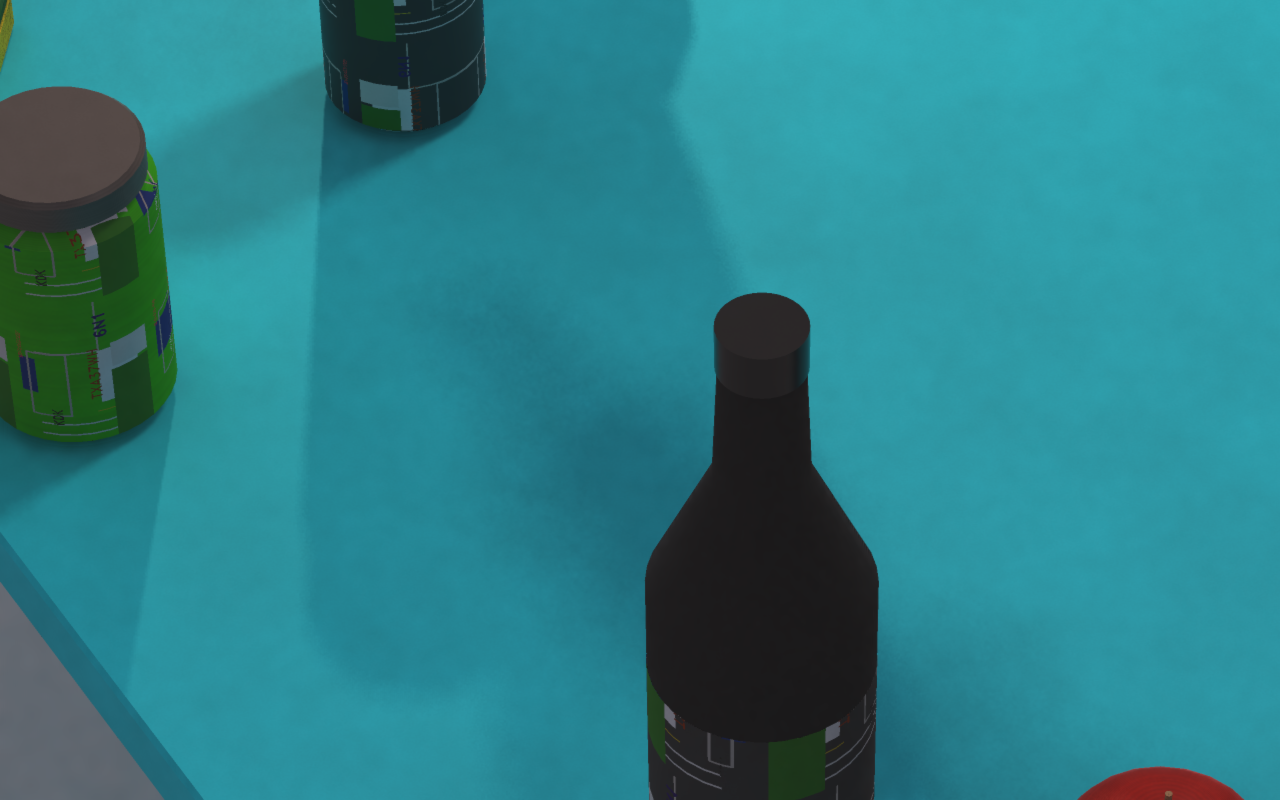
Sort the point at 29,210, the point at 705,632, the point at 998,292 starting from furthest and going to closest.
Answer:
1. the point at 998,292
2. the point at 29,210
3. the point at 705,632

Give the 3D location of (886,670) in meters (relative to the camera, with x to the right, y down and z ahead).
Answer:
(0.090, 0.099, 2.001)

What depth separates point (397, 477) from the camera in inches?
81.68

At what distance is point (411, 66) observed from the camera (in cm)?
218.2

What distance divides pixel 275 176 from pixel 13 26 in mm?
147

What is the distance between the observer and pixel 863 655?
1774 mm

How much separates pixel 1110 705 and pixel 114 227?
0.405 m

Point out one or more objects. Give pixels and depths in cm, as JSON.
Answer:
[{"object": "bottle", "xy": [761, 595], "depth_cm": 174.1}]

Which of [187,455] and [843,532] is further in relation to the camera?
[187,455]

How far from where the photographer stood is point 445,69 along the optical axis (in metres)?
2.190

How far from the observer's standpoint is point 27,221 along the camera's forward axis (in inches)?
79.02

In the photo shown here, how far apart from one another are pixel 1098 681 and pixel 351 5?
419mm

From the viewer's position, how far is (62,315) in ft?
6.677

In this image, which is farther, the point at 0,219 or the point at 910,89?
the point at 910,89

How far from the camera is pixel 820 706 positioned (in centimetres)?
177.1

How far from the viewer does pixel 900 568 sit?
2.037m

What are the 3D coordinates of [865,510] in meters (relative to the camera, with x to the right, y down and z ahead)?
(0.085, 0.042, 2.059)

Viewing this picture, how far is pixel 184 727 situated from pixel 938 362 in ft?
1.103
